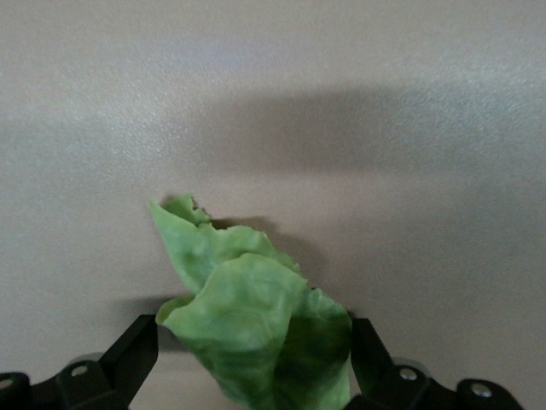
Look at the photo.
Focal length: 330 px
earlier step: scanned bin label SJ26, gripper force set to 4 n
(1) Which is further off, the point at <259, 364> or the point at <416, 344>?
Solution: the point at <416, 344>
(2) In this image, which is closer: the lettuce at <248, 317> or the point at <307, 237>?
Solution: the lettuce at <248, 317>
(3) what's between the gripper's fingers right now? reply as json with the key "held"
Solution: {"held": "green leaf"}
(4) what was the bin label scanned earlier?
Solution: it was SJ26
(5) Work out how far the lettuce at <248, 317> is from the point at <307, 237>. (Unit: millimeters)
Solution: about 43 millimetres
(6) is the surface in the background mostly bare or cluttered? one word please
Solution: bare
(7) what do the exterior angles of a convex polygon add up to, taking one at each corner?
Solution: they always add up to 360 degrees.
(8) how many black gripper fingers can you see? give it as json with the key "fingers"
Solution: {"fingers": 2}
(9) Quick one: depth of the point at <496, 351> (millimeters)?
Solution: about 154 millimetres
